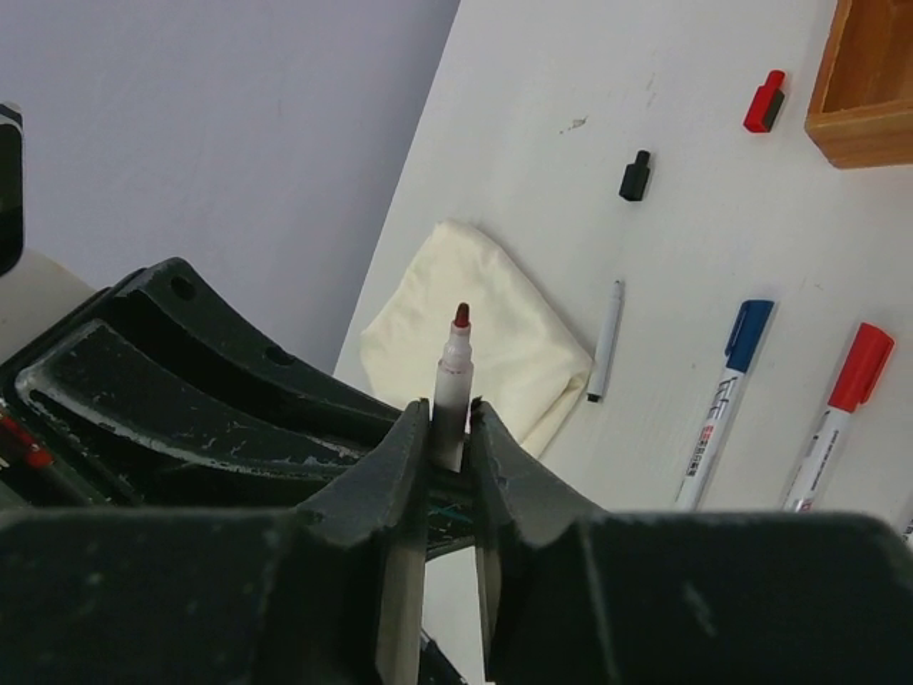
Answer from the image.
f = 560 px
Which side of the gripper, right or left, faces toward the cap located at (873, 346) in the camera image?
Right
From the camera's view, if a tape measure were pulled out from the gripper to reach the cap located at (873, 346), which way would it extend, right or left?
Right
